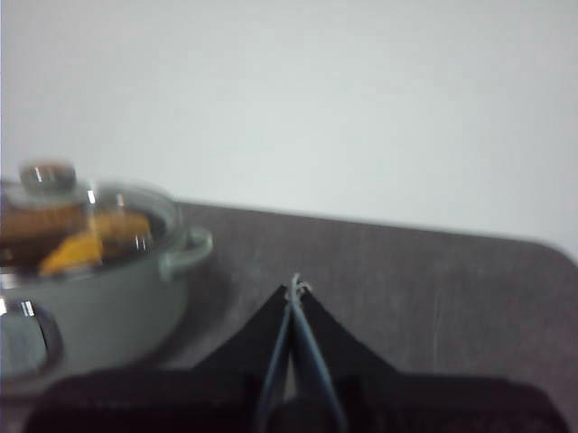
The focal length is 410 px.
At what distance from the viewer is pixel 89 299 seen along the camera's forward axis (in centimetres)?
33.0

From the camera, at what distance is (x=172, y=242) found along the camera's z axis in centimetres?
39.3

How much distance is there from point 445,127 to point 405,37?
16.6 cm

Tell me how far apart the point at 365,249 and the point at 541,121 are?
358 millimetres

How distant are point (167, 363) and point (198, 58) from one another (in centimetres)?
53.6

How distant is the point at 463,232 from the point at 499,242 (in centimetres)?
6.4

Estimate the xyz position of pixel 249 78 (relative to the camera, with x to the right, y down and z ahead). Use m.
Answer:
(-0.083, -0.245, 0.730)

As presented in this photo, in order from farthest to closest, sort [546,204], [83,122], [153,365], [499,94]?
[83,122] → [546,204] → [499,94] → [153,365]

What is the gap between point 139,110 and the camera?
78.4cm

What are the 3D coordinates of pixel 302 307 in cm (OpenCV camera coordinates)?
(0.2, 2.5, 11.2)

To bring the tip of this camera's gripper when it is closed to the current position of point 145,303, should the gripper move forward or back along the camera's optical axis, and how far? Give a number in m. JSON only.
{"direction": "forward", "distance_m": 0.237}

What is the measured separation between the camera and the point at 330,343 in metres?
0.092

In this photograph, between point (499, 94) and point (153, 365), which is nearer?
point (153, 365)

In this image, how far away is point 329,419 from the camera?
0.079 metres

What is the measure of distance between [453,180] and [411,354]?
0.395 meters

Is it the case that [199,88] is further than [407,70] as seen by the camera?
Yes

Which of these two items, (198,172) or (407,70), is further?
(198,172)

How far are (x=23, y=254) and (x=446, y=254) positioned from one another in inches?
23.81

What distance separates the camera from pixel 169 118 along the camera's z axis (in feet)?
2.567

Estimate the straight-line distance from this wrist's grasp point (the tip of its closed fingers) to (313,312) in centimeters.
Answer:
2.6

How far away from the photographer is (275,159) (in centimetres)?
78.2

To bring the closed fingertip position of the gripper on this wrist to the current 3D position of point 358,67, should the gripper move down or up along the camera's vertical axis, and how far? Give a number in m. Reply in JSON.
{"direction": "up", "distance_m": 0.278}

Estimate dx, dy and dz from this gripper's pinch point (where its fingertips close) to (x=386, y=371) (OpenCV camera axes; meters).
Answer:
(0.018, 0.005, -0.053)

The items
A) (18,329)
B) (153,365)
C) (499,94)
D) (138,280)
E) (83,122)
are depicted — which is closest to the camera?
(18,329)

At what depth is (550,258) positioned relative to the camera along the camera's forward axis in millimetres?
704

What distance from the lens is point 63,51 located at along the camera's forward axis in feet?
2.492

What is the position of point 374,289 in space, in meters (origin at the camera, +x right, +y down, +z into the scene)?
(0.110, 0.105, 0.576)
